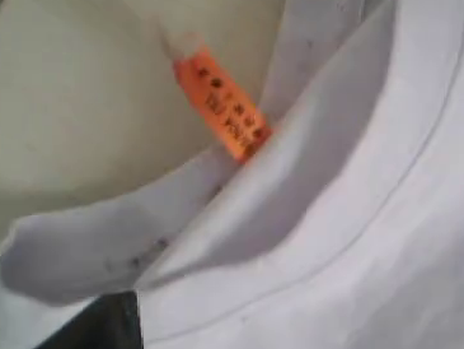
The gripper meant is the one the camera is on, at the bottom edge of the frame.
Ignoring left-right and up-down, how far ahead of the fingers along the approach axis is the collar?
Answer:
~8.4 centimeters
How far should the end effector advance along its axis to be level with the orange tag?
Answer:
~7.4 centimeters
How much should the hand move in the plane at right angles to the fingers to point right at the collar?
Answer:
3.7 centimeters right, then 3.0 centimeters up
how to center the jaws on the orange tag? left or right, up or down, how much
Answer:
2.5 centimeters left, then 2.5 centimeters up
